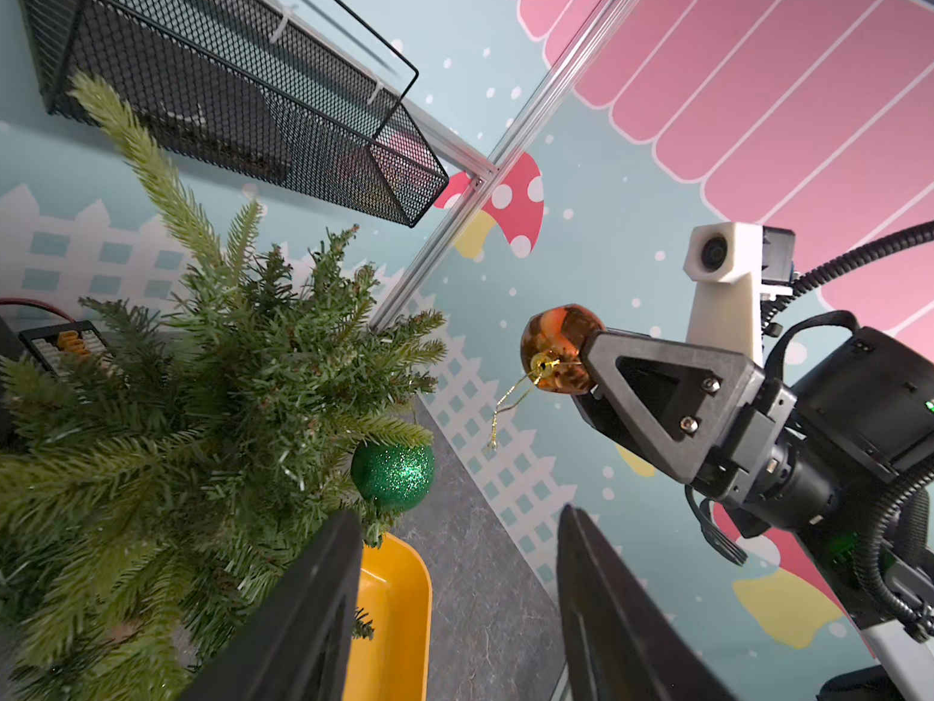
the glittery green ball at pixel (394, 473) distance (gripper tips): 16.7 centimetres
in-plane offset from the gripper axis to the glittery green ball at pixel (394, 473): left: 3.7 centimetres, then down: 9.7 centimetres
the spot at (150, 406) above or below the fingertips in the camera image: above
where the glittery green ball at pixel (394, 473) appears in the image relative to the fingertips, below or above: above
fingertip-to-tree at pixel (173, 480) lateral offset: left: 13.5 centimetres
